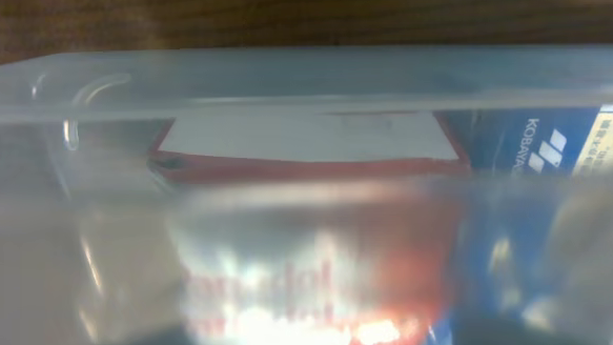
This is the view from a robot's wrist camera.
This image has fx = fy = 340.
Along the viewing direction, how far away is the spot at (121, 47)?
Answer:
9.5 cm, roughly.
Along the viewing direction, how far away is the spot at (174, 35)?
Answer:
9.4 cm, roughly.
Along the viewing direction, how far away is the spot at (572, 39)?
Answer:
10.1 cm, roughly.
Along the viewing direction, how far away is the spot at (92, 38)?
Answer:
9.3 cm, roughly.
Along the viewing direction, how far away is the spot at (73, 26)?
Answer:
9.1 cm, roughly.
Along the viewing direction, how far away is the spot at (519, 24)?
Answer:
9.8 cm, roughly.
